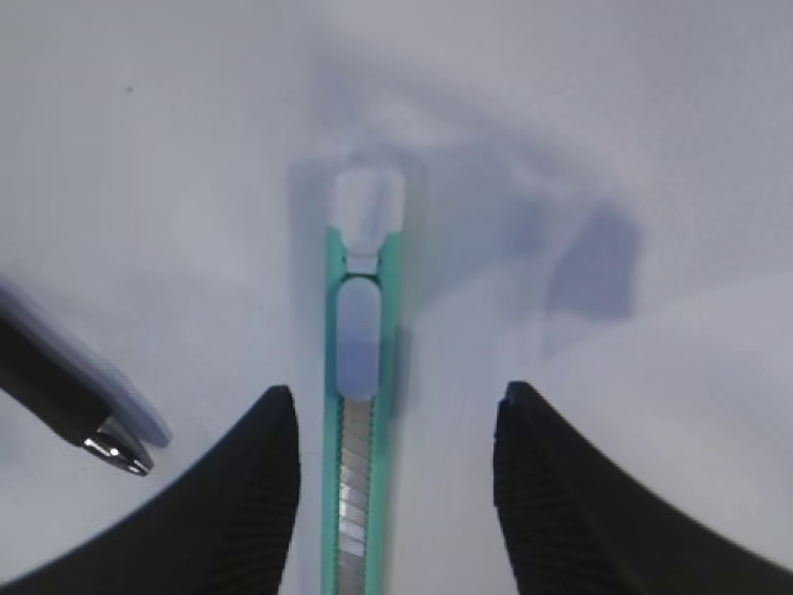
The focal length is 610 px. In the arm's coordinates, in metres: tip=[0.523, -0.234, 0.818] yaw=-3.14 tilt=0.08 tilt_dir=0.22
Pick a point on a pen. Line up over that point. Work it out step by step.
Pen: at (40, 377)
Where the gripper would land: (396, 362)
Gap right in the image ≈ -0.080 m
Gap up in the image ≈ -0.006 m
Image right, in the arm's axes = (cos(yaw), sin(yaw)) = (cos(-3.14), sin(-3.14)) = (-1.000, -0.002)
Image up, in the arm's axes = (-sin(yaw), cos(yaw)) = (0.002, -1.000)
Move = gap right * image right + gap up * image up = -0.080 * (-1.000, -0.002) + (-0.006) * (0.002, -1.000) = (0.080, 0.006) m
Goal = tip + move = (0.523, -0.234) + (0.080, 0.006) = (0.603, -0.228) m
Distance to move = sqrt(0.080^2 + 0.006^2) = 0.080 m
Lined up already (within 0.02 m)? 0.080 >= 0.02, so no
